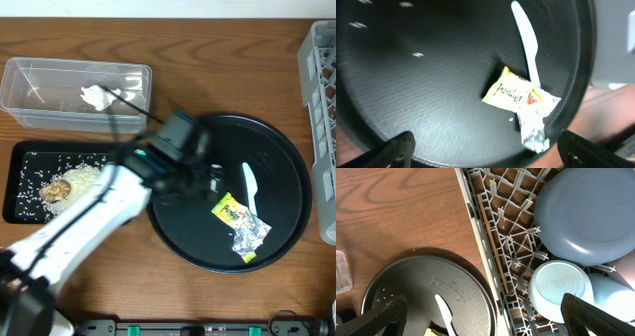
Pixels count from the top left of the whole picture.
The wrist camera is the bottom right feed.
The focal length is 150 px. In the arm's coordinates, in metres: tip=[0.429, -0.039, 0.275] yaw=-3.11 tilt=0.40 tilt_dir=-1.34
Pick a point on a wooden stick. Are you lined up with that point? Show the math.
Wooden stick: at (493, 247)
Spot straight below the gripper: (493, 264)
Gap right in the picture: about -0.001 m
Gap up in the picture: about 0.035 m
Picture right, in the arm's axes = (cos(yaw), sin(yaw)) = (cos(-3.11), sin(-3.11)) = (-1.000, -0.032)
Picture up, in the arm's axes = (-sin(yaw), cos(yaw)) = (0.032, -1.000)
Move = gap right * picture right + gap up * picture up = -0.001 * (-1.000, -0.032) + 0.035 * (0.032, -1.000) = (0.002, -0.035) m
New position = tip + move = (0.429, -0.039) + (0.002, -0.035) = (0.431, -0.074) m
Length of the move = sqrt(0.002^2 + (-0.035)^2) = 0.035 m
Lined up (within 0.02 m)? 0.035 >= 0.02, so no
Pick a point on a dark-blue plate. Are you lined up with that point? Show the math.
Dark-blue plate: at (588, 214)
Spot straight below the gripper: (493, 264)
Gap right in the picture: about 0.160 m
Gap up in the picture: about 0.091 m
Picture right, in the arm's axes = (cos(yaw), sin(yaw)) = (cos(-3.11), sin(-3.11)) = (-1.000, -0.032)
Picture up, in the arm's axes = (-sin(yaw), cos(yaw)) = (0.032, -1.000)
Move = gap right * picture right + gap up * picture up = 0.160 * (-1.000, -0.032) + 0.091 * (0.032, -1.000) = (-0.157, -0.096) m
New position = tip + move = (0.429, -0.039) + (-0.157, -0.096) = (0.272, -0.135) m
Length of the move = sqrt((-0.157)^2 + (-0.096)^2) = 0.184 m
Lined up (within 0.02 m)? 0.184 >= 0.02, so no
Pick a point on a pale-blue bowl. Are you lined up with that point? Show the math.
Pale-blue bowl: at (560, 289)
Spot straight below the gripper: (493, 264)
Gap right in the picture: about 0.121 m
Gap up in the picture: about -0.040 m
Picture right, in the arm's axes = (cos(yaw), sin(yaw)) = (cos(-3.11), sin(-3.11)) = (-1.000, -0.032)
Picture up, in the arm's axes = (-sin(yaw), cos(yaw)) = (0.032, -1.000)
Move = gap right * picture right + gap up * picture up = 0.121 * (-1.000, -0.032) + (-0.040) * (0.032, -1.000) = (-0.122, 0.036) m
New position = tip + move = (0.429, -0.039) + (-0.122, 0.036) = (0.307, -0.003) m
Length of the move = sqrt((-0.122)^2 + 0.036^2) = 0.127 m
Lined up (within 0.02 m)? 0.127 >= 0.02, so no
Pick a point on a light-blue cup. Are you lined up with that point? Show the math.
Light-blue cup: at (616, 298)
Spot straight below the gripper: (493, 264)
Gap right in the picture: about 0.212 m
Gap up in the picture: about -0.053 m
Picture right, in the arm's axes = (cos(yaw), sin(yaw)) = (cos(-3.11), sin(-3.11)) = (-1.000, -0.032)
Picture up, in the arm's axes = (-sin(yaw), cos(yaw)) = (0.032, -1.000)
Move = gap right * picture right + gap up * picture up = 0.212 * (-1.000, -0.032) + (-0.053) * (0.032, -1.000) = (-0.214, 0.046) m
New position = tip + move = (0.429, -0.039) + (-0.214, 0.046) = (0.215, 0.007) m
Length of the move = sqrt((-0.214)^2 + 0.046^2) = 0.219 m
Lined up (within 0.02 m)? 0.219 >= 0.02, so no
